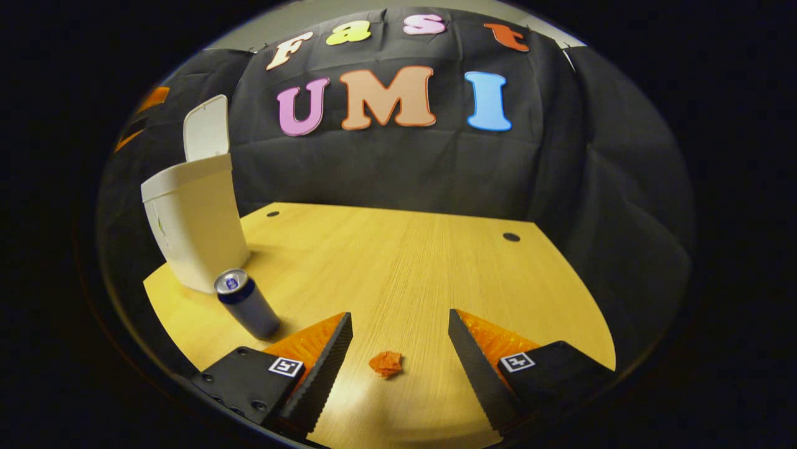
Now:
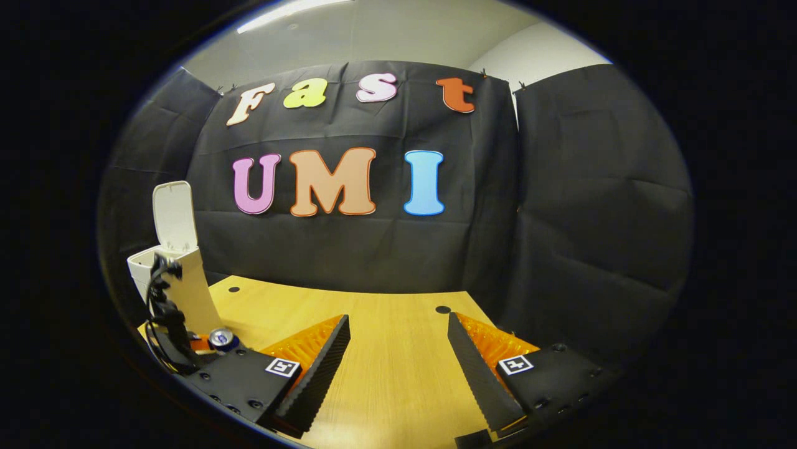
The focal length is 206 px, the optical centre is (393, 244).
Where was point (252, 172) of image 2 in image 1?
[298, 98]
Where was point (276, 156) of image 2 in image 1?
[325, 79]
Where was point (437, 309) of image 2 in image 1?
[504, 236]
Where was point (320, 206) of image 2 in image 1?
[375, 118]
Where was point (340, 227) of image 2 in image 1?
[396, 141]
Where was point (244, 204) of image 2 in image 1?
[290, 127]
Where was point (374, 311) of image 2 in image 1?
[431, 232]
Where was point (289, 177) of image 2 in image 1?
[339, 95]
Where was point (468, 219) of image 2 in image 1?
[537, 143]
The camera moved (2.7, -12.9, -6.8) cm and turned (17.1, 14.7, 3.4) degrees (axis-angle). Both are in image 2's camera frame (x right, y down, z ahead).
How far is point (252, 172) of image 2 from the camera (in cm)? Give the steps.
Match in image 1: (298, 98)
Lens distortion: too large to triangulate
Depth by eye: about 72.4 cm
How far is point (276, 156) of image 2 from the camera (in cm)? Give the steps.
Match in image 1: (325, 79)
Lens distortion: too large to triangulate
Depth by eye: about 72.3 cm
